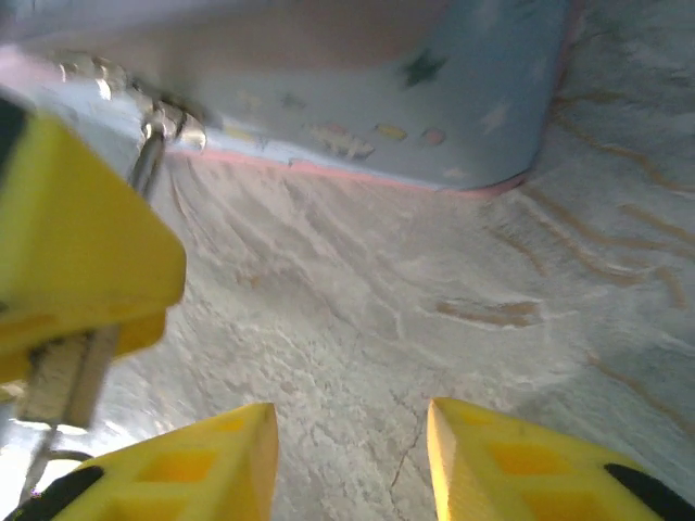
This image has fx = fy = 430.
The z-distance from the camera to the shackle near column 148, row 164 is 4.8 inches.
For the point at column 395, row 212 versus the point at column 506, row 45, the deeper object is the point at column 395, row 212.
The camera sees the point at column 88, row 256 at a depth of 2.5 inches.
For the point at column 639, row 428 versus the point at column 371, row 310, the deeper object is the point at column 371, row 310.
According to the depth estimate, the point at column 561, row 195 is 3.8 inches from the camera.
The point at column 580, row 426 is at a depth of 3.3 inches.
